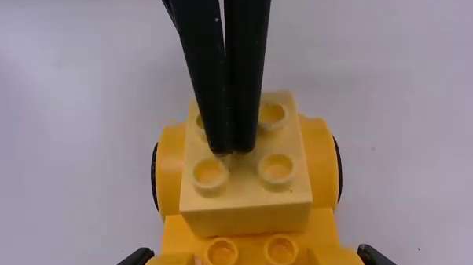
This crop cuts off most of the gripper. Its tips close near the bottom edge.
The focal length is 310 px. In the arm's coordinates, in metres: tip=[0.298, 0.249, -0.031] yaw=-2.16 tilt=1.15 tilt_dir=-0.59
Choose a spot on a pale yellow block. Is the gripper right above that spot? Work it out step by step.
Pale yellow block: at (246, 219)
Spot straight below the gripper: (254, 263)
Gap right in the image ~ -0.002 m
Gap up in the image ~ 0.005 m
Image right, in the arm's axes = (cos(yaw), sin(yaw)) = (cos(-2.16), sin(-2.16)) = (-0.556, -0.831)
Image up, in the arm's axes = (-sin(yaw), cos(yaw)) = (0.831, -0.556)
Move = gap right * image right + gap up * image up = -0.002 * (-0.556, -0.831) + 0.005 * (0.831, -0.556) = (0.005, -0.001) m
New position = tip + move = (0.298, 0.249) + (0.005, -0.001) = (0.303, 0.248) m
Length of the move = sqrt(0.005**2 + (-0.001)**2) = 0.005 m
Lined up (within 0.02 m)? 0.005 < 0.02, so yes
